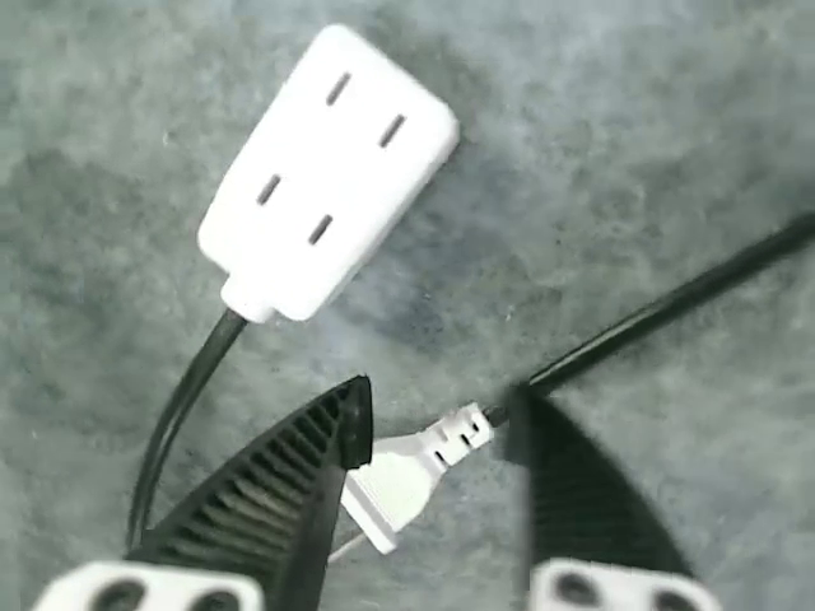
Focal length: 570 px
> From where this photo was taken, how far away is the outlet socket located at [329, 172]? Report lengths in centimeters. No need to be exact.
10
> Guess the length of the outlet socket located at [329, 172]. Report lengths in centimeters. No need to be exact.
6
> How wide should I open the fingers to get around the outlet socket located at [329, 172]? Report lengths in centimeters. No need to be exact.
3
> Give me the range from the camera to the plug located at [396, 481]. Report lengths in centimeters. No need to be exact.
13
